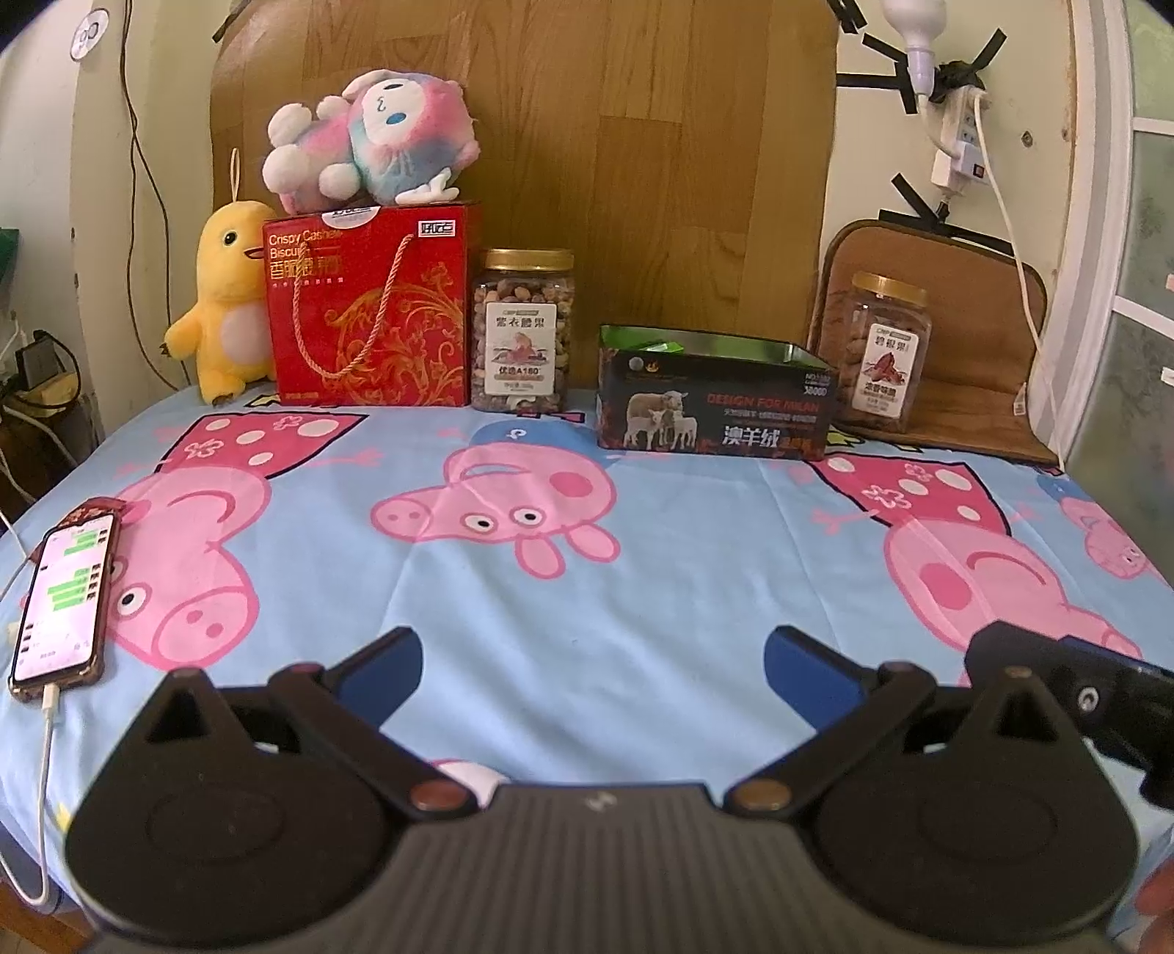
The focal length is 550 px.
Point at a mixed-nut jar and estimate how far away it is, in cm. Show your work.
Location: (523, 293)
Endpoints: (472, 328), (569, 331)
Size in the image = sqrt((569 - 472)**2 + (331 - 328)**2) = 97 px
Real size ~ 8.8 cm
Distance from the camera = focal length * real size / size in the image = 550 * 8.8 / 97 = 49.9 cm
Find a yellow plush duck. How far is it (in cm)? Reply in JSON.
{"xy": [226, 326], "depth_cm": 45.0}
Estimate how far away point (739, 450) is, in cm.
44.8
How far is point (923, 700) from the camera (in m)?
0.075
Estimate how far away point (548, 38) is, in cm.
42.3
